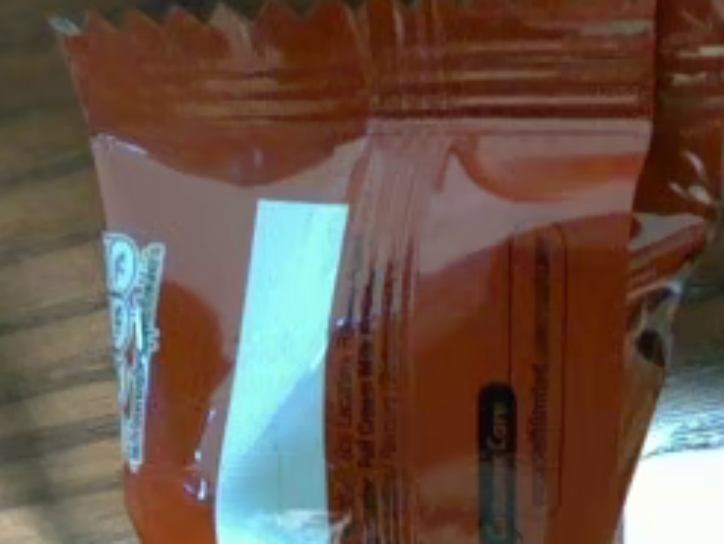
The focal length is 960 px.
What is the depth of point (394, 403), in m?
0.07
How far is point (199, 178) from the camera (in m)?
0.07
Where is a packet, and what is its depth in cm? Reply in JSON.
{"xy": [412, 175], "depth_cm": 6.6}
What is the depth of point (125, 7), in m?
0.08
